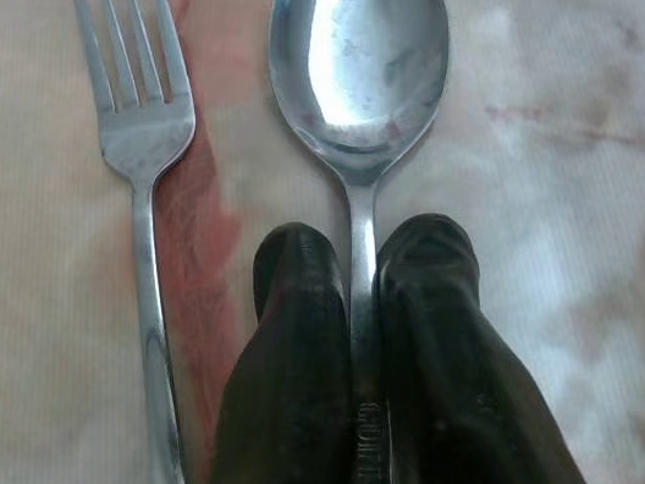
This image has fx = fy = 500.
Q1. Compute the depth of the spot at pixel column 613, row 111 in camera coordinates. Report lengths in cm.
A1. ~10.8 centimetres

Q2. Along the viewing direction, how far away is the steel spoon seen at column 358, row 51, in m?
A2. ~0.111 metres

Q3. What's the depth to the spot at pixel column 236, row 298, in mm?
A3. ~105 millimetres

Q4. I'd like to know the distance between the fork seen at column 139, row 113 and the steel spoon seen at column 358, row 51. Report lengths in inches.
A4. ~2.1 inches

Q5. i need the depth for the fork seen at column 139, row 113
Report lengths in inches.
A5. ~4.6 inches

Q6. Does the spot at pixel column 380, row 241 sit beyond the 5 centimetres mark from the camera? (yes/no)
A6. Yes

